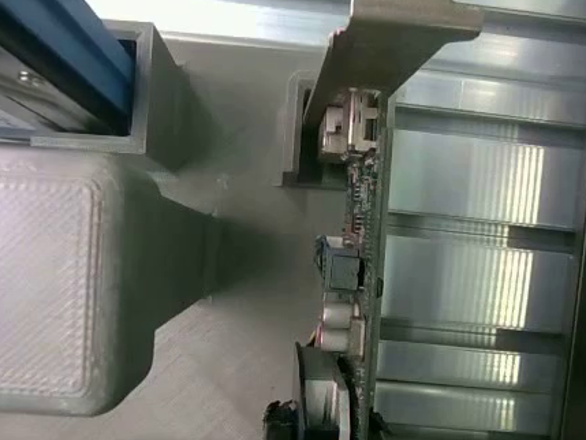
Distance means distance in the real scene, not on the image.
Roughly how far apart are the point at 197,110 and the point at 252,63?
26 mm

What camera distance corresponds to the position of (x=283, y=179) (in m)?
0.187

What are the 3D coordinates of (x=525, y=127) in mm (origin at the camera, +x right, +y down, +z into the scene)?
(89, -35, 207)

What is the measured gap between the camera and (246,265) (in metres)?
0.197

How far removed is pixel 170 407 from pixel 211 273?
52 mm

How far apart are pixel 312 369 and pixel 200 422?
0.284 feet

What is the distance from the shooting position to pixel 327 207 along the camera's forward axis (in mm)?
199

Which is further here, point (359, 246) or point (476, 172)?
point (476, 172)

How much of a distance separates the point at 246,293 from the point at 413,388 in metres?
0.074

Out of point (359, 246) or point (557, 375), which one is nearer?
point (359, 246)

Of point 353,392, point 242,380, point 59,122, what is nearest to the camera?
point 353,392

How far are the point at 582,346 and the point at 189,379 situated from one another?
14.2 centimetres

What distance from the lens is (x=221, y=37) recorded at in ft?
0.678

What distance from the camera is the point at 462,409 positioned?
203 mm

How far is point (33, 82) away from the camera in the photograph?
0.378 feet

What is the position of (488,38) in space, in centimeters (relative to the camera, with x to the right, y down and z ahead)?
(7.4, -6.9, 20.9)

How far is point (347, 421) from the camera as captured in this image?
0.379 feet

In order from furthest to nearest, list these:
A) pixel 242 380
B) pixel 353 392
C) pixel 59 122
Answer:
pixel 242 380 → pixel 59 122 → pixel 353 392

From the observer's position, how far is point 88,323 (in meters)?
0.055

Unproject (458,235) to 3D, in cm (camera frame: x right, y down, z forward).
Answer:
(6.3, 0.6, 20.6)

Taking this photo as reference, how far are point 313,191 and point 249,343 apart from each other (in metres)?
0.061

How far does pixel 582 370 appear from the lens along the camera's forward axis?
18.6 centimetres

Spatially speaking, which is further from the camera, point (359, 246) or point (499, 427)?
point (499, 427)
